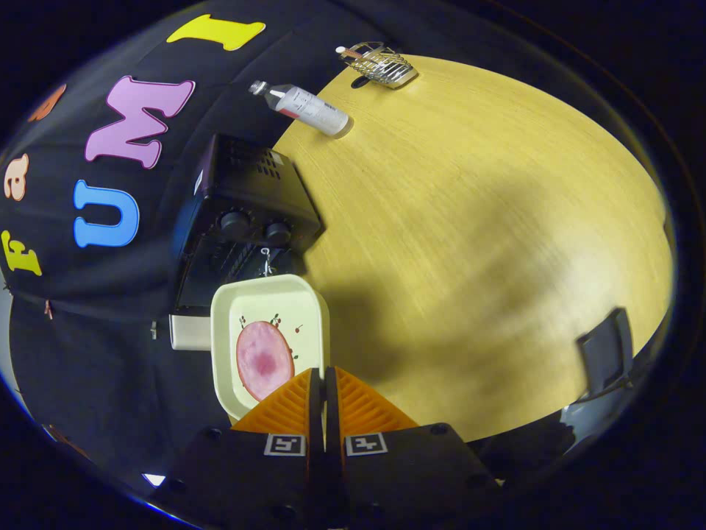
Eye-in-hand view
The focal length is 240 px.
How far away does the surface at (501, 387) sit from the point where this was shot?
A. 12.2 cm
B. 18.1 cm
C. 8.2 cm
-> B
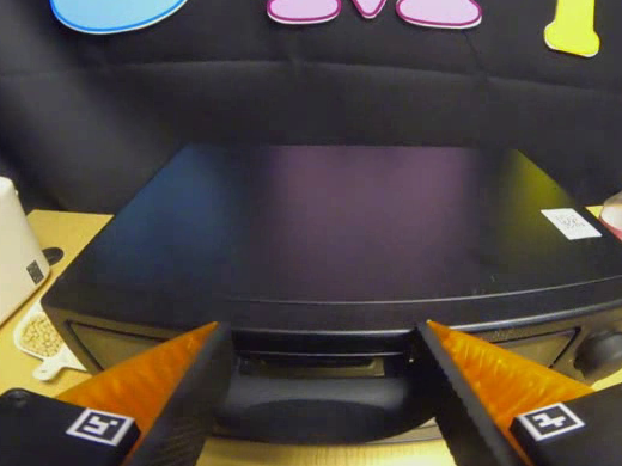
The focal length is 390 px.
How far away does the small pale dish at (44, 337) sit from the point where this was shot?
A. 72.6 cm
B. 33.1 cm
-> B
